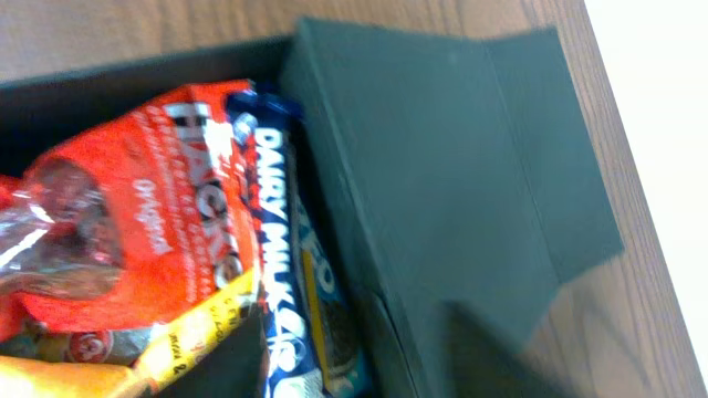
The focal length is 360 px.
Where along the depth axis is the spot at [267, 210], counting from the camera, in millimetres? 139mm
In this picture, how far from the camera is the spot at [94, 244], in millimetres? 126mm
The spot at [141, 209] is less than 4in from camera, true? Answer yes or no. no
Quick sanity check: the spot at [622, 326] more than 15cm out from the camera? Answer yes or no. yes
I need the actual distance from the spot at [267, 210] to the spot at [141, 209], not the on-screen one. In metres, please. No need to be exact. 0.05m
